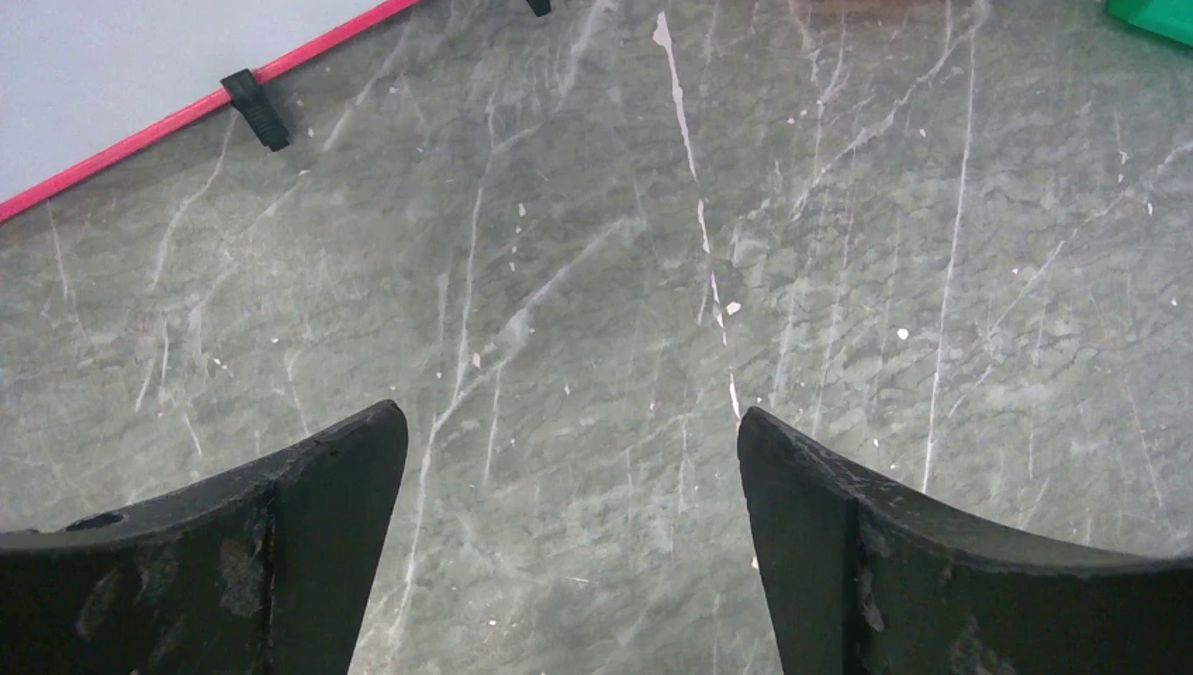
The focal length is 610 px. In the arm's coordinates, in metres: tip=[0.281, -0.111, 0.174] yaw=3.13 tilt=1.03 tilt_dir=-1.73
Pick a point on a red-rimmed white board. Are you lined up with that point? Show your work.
Red-rimmed white board: pixel (117, 63)
Where the gripper would land if lowered vertically: (506, 415)
Error right in the image ≈ -0.169 m
Error up in the image ≈ 0.143 m
Image right, in the arm's axes = (cos(yaw), sin(yaw)) = (cos(3.13), sin(3.13)) = (-1.000, 0.012)
Image up, in the arm's axes = (-sin(yaw), cos(yaw)) = (-0.012, -1.000)
Move = error right · image right + error up · image up = -0.169 · (-1.000, 0.012) + 0.143 · (-0.012, -1.000) = (0.167, -0.145) m
Target = tip + move = (0.281, -0.111) + (0.167, -0.145) = (0.448, -0.256) m
Length of the move = √(0.167² + (-0.145)²) = 0.221 m
Lined up (within 0.02 m)? 0.221 ≥ 0.02, so no
